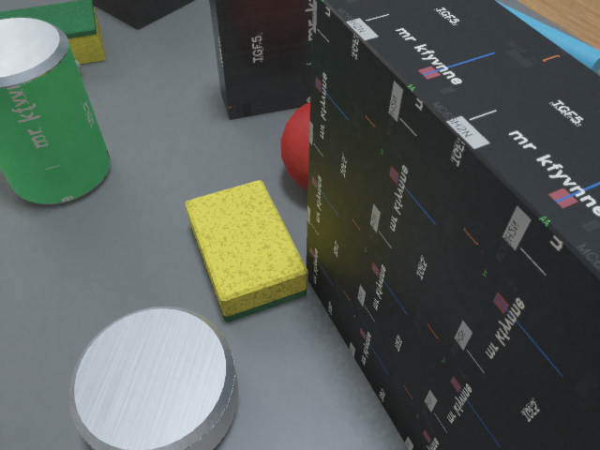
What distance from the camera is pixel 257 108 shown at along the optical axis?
462mm

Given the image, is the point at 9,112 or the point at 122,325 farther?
the point at 9,112

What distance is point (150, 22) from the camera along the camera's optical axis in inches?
21.93

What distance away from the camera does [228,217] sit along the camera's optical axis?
0.359 meters

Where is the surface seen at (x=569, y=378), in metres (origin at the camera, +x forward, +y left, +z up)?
(0.150, -0.074, -0.042)

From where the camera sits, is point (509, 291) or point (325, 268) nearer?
point (509, 291)

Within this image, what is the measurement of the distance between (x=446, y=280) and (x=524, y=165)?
5.7cm

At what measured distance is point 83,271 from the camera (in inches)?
14.38

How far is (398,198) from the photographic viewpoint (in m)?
0.205

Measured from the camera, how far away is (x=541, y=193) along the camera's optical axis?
0.144 m

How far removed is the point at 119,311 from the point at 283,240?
113mm

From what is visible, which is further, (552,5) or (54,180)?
(552,5)

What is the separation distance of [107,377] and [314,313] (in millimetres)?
128

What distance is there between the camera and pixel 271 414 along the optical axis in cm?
30.5

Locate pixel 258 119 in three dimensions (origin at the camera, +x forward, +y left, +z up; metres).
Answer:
(0.465, 0.035, 0.090)

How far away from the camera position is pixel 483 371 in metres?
0.192

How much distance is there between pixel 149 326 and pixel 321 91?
0.159 m
